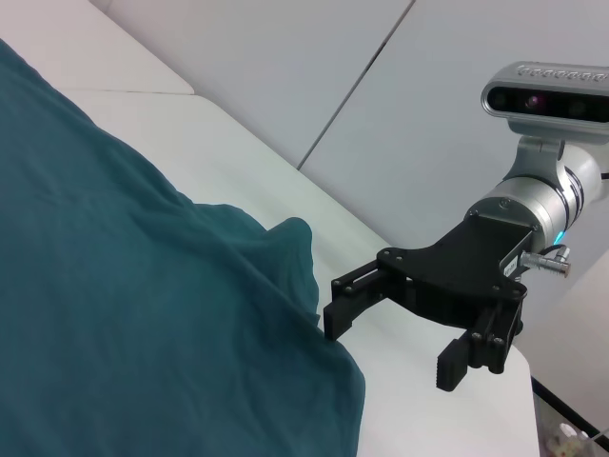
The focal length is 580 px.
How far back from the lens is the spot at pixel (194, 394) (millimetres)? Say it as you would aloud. Three hundred forty-four millimetres
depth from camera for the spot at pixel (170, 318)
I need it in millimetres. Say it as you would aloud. Three hundred eighty-eight millimetres
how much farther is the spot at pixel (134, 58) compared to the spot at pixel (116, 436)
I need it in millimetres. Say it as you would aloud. Five hundred five millimetres
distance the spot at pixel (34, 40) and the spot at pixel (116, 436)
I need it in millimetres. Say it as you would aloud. Five hundred two millimetres
